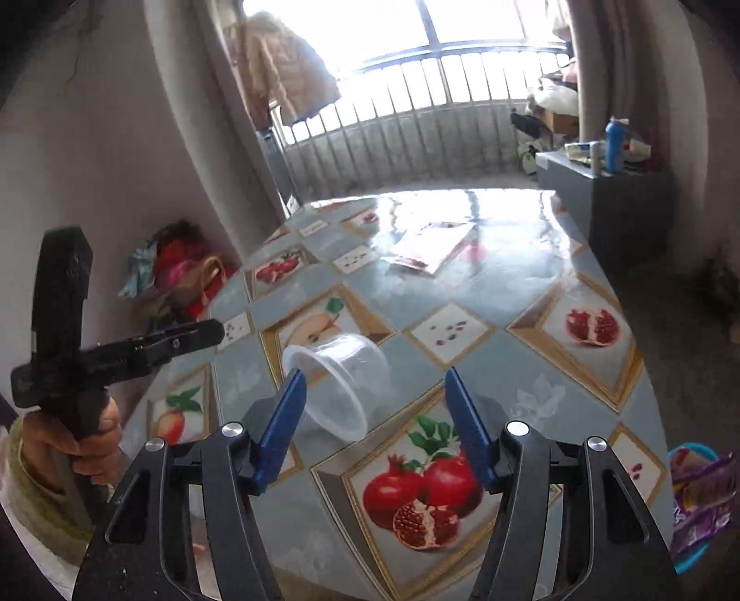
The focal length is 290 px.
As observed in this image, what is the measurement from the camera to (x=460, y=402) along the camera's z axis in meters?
0.094

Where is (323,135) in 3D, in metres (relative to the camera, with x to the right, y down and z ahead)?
(-0.474, -1.449, 2.094)

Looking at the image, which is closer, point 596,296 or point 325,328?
point 596,296

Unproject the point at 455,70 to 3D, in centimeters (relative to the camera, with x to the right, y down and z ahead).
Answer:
(56.0, -174.4, 153.4)

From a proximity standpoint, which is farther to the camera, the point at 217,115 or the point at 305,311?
the point at 217,115

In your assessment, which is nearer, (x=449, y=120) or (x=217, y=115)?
(x=217, y=115)

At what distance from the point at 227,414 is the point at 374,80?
235.5 cm

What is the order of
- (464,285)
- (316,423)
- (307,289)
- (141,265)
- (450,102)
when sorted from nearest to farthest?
(316,423), (464,285), (307,289), (141,265), (450,102)

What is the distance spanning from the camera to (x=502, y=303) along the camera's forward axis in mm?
243

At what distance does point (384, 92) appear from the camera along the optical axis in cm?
176.6

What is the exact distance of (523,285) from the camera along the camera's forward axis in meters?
0.252

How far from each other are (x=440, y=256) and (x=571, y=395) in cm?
21.3

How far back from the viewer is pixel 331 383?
0.752ft

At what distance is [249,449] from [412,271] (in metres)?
0.273

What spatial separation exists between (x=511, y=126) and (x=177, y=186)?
223.3 centimetres

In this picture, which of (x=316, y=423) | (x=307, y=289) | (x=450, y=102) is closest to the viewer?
(x=316, y=423)

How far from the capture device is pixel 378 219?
456mm

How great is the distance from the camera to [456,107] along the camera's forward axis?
1.744 meters

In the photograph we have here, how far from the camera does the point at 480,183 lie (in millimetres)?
1736

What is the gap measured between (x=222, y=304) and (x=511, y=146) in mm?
2301

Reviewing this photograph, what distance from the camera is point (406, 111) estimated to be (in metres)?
1.850

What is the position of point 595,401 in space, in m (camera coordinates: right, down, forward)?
(0.148, 0.066, 0.147)

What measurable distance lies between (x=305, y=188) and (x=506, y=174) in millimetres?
1768
